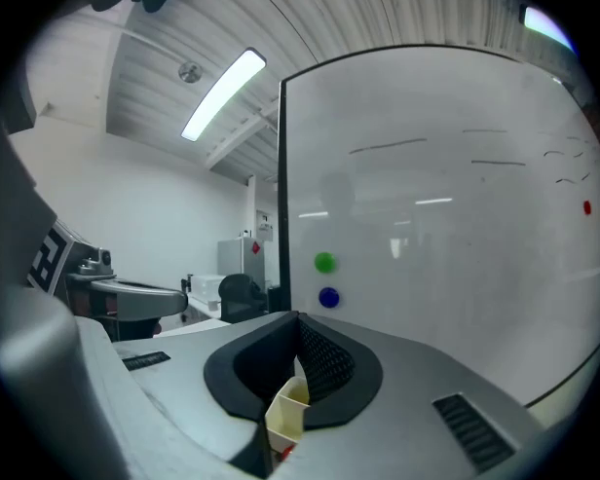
> What distance separates the spot at pixel (171, 155) from the spot at pixel (194, 177) (metres)? A rough figure will do. Answer in JSON.
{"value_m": 0.5}
> For this image, determine the depth of the spot at pixel (194, 177). (in metres) A rough figure will do. Answer in JSON.
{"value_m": 2.0}
> I'd like the distance from the camera to the spot at pixel (165, 217). (in metres) A rough figure will do. Answer in JSON.
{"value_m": 1.7}
> please estimate depth for the spot at pixel (320, 220)
(in metres) A rough figure will do. Answer in JSON.
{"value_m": 0.2}
